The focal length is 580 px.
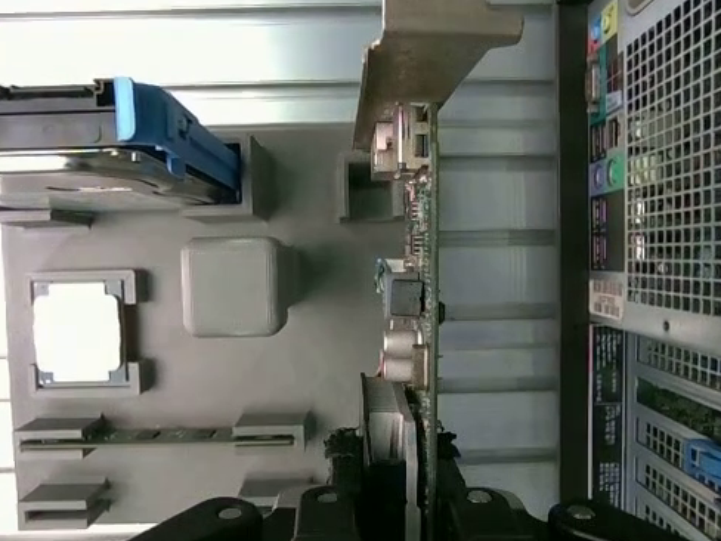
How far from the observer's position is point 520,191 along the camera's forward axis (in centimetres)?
31.1

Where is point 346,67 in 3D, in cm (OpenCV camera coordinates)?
(-0.7, -10.8, 31.0)

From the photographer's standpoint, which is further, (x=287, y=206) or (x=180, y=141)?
(x=287, y=206)

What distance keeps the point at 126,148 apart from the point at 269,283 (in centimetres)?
5.4

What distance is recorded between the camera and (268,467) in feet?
1.015

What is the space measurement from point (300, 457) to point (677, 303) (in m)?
0.198

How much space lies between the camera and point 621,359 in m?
0.298

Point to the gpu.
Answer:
[423,219]

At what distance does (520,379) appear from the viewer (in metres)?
0.314

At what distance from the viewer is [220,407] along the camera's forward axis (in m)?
0.309

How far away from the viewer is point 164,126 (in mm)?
161

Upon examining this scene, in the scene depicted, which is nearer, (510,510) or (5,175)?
(510,510)

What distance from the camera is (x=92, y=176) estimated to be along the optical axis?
17.3cm

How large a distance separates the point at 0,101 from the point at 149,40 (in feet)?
0.570

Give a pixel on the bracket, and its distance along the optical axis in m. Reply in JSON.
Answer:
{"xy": [426, 28], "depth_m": 0.106}

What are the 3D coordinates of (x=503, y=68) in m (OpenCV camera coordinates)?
(0.075, -0.106, 0.309)

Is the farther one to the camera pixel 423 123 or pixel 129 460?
pixel 129 460

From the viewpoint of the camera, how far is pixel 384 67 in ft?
0.397

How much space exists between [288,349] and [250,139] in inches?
4.36
